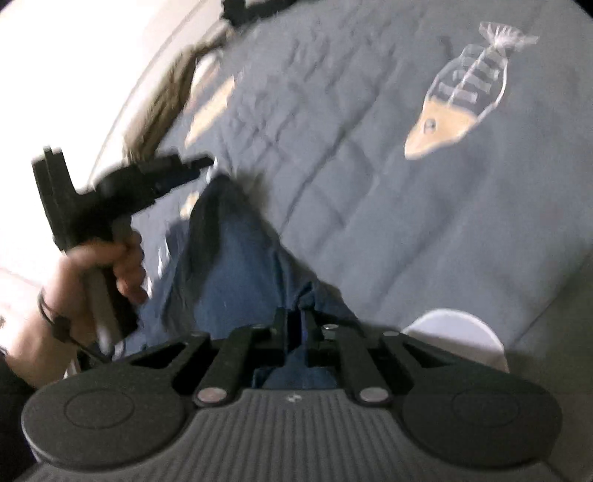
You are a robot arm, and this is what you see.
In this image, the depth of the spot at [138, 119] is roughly 107.2 cm.
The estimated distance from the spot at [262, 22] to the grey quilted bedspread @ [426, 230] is 108.0 cm.
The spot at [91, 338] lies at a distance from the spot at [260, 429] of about 21.7 cm.
